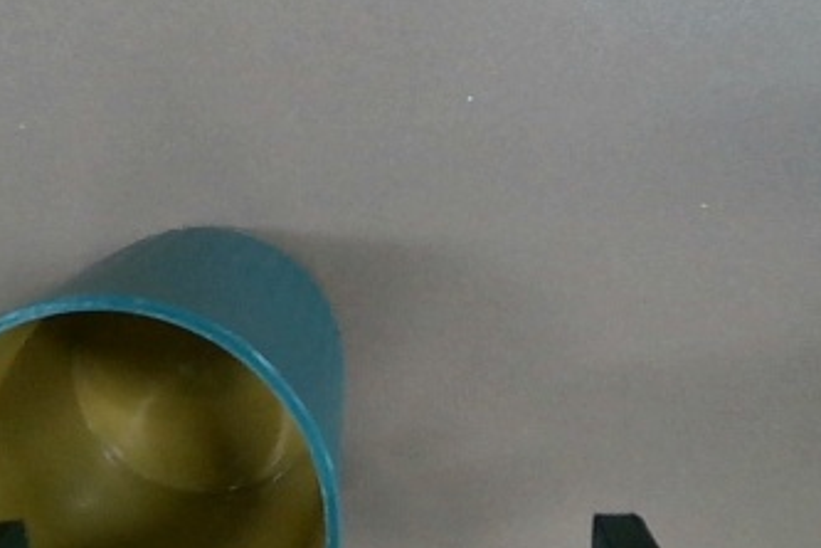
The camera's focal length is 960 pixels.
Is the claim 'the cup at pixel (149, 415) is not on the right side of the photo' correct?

yes

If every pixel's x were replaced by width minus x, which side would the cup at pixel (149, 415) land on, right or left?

right

